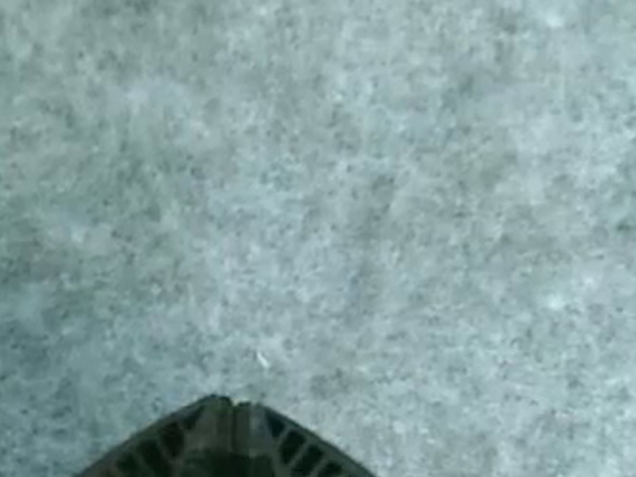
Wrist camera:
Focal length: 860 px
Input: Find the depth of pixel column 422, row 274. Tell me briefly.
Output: Its depth is about 0.142 m.
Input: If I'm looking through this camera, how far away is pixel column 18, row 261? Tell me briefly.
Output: I'd estimate 0.132 m.
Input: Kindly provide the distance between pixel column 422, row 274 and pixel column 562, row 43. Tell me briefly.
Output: approx 0.047 m
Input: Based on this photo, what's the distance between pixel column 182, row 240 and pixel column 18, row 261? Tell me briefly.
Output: It comes to 0.025 m.
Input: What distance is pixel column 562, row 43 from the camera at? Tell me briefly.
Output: The depth is 0.150 m.
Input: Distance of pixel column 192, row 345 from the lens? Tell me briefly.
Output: I'd say 0.135 m.
